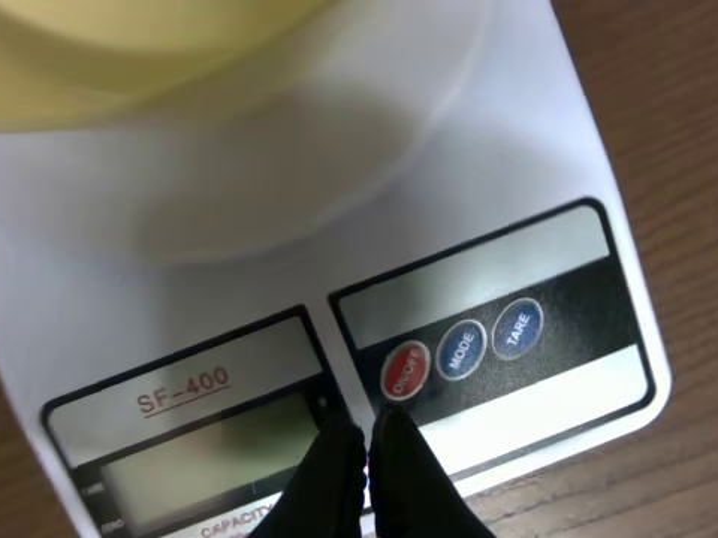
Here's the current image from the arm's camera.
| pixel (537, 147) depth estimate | 11.1 cm |
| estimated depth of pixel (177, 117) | 9.5 cm |
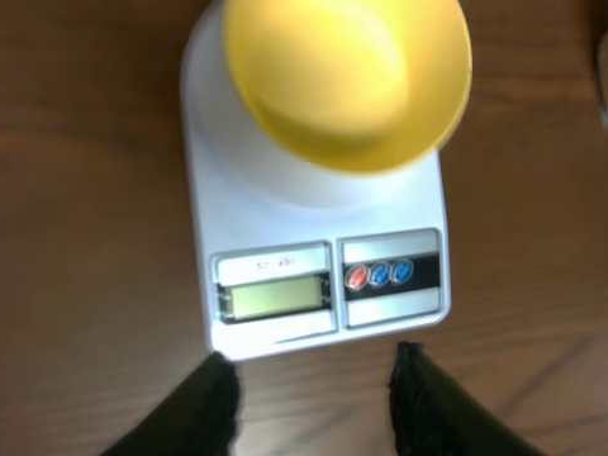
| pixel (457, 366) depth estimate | 28.2 cm |
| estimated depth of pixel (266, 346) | 23.6 cm |
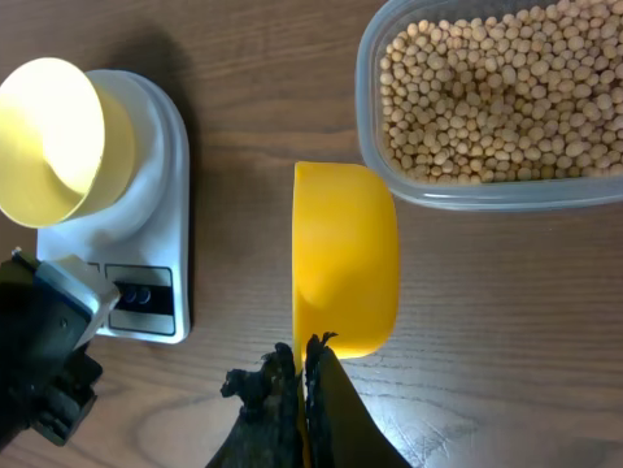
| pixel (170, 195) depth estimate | 31.9 cm |
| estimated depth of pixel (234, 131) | 33.1 cm |
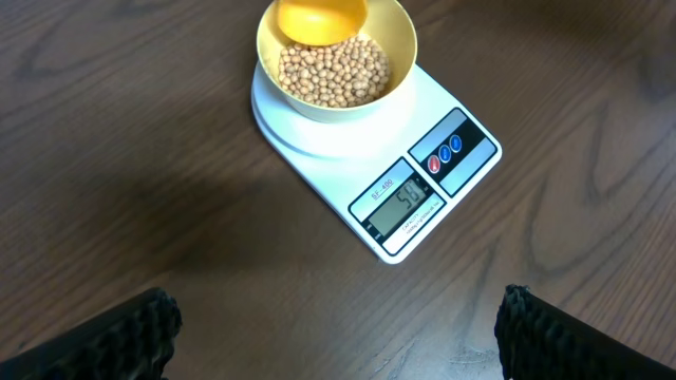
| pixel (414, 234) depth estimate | 28.0 cm |
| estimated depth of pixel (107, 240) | 28.2 cm |
